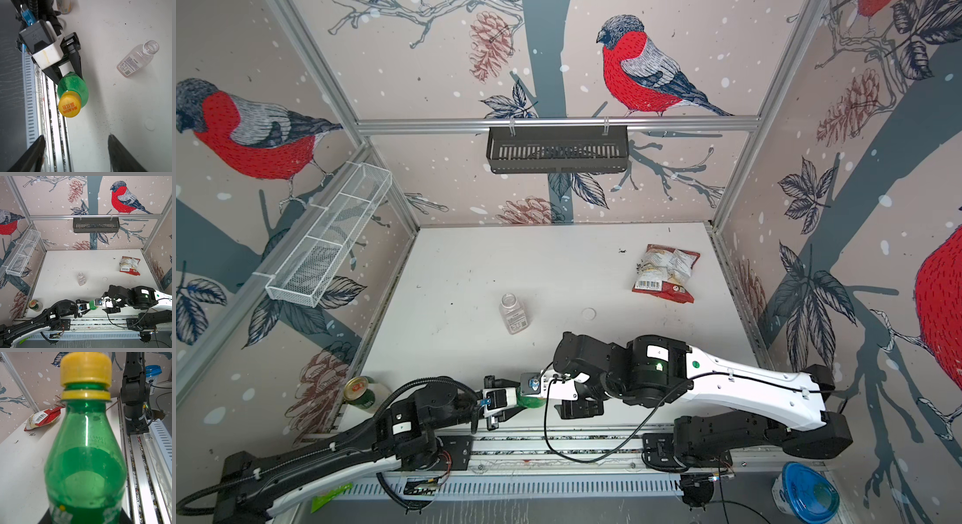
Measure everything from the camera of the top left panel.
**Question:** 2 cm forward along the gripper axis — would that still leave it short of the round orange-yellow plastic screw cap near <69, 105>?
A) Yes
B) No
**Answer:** A)

